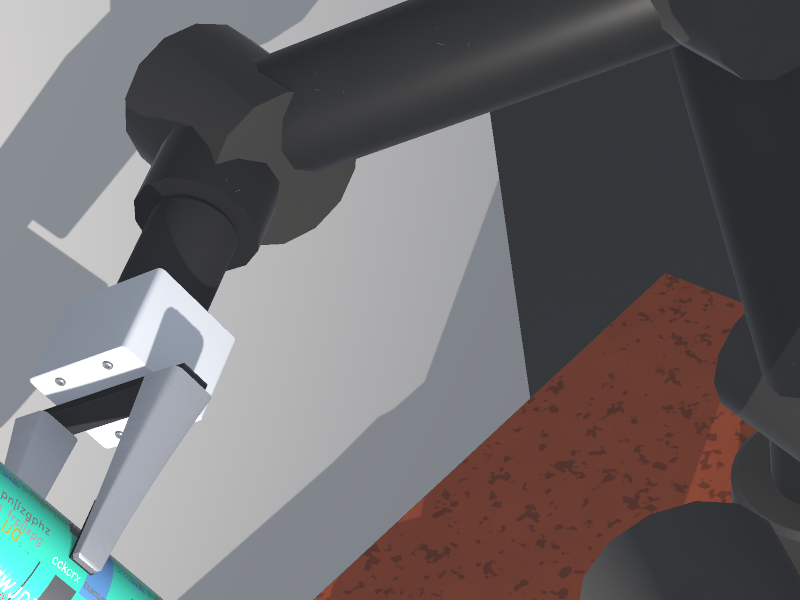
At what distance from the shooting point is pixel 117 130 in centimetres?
118.5

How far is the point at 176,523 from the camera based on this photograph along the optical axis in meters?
1.351

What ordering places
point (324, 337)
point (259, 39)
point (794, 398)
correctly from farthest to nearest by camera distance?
1. point (324, 337)
2. point (259, 39)
3. point (794, 398)

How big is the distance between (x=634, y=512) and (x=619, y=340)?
0.167 meters

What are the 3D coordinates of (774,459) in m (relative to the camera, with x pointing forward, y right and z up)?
(1.174, 0.224, -0.095)

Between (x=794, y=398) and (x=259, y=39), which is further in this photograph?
(x=259, y=39)

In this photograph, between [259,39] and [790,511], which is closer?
[790,511]

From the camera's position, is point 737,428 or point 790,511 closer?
point 790,511

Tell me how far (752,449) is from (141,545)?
1.366 feet

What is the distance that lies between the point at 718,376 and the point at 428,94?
0.298m

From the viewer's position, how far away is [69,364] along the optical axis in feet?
3.020

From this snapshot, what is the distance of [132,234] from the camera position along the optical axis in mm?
1224

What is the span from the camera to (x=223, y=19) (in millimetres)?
1221

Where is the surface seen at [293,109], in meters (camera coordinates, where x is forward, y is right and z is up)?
(0.996, -0.054, 0.096)

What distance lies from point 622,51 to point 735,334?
269mm

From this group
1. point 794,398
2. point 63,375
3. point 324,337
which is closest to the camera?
point 63,375

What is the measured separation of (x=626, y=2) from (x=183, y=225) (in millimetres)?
243

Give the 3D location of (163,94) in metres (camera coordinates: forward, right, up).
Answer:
(1.029, -0.124, 0.108)

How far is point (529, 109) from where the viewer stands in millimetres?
2921

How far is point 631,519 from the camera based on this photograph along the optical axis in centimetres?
123.2

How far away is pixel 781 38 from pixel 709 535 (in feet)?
1.179

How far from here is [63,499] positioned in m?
1.258

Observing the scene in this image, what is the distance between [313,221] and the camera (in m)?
1.043
